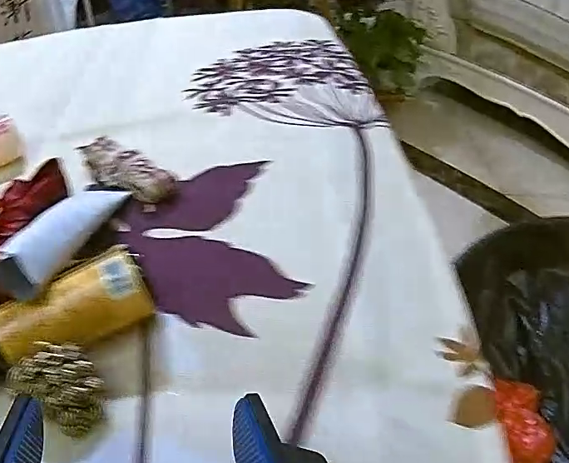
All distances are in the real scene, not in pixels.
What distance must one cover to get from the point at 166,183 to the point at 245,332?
0.082 m

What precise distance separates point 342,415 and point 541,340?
241 millimetres

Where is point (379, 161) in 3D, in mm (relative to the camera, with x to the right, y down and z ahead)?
(46, -33, 239)

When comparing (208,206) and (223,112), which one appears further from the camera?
(223,112)

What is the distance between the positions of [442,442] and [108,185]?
0.176 meters

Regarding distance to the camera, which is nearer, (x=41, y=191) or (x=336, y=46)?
(x=41, y=191)

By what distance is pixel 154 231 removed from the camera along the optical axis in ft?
0.666

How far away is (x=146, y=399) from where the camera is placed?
0.475ft

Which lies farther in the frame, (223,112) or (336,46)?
(336,46)

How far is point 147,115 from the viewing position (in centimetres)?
27.6

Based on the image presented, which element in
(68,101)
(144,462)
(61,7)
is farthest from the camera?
(61,7)

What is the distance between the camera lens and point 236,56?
0.335 metres

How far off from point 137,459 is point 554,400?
28.1 centimetres

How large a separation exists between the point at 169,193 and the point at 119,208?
2.3cm

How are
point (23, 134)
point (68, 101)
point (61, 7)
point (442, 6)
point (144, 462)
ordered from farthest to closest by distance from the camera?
1. point (442, 6)
2. point (61, 7)
3. point (68, 101)
4. point (23, 134)
5. point (144, 462)

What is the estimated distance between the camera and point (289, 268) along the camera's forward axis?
18.6 centimetres

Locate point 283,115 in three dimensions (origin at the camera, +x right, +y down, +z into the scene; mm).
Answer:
(1, -61, 270)

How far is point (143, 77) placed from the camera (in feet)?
1.039

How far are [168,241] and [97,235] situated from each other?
0.101 ft

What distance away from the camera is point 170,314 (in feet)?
0.556

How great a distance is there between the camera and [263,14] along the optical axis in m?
0.405

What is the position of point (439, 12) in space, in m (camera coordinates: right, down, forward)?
(0.511, -0.662, 1.431)

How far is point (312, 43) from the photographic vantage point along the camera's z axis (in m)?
0.348
